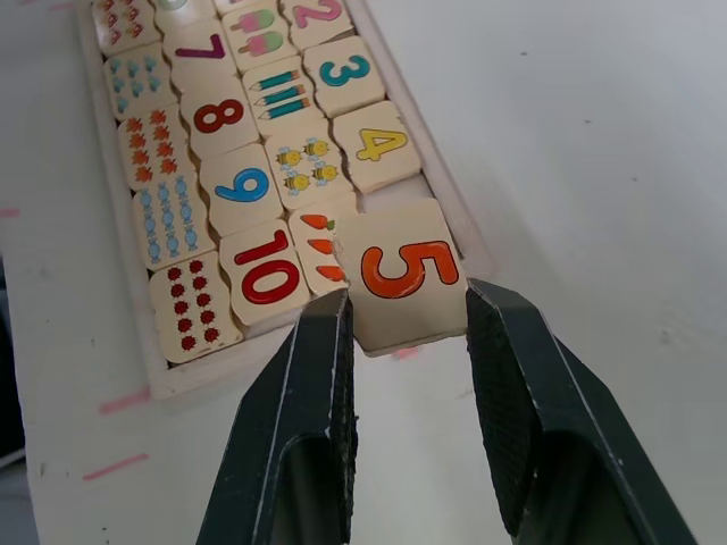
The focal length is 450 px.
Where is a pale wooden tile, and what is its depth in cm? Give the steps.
Pixel: (398, 254)
Edges: (386, 211), (419, 343)
Size in the image = sqrt((419 - 386)^2 + (343 - 211)^2) = 136 px
Physical size ≈ 3.3 cm
Depth = focal length * physical size / size in the image = 450 * 3.3 / 136 = 10.9 cm
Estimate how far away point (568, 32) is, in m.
0.19
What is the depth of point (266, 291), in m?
0.16
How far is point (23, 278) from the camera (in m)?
0.18
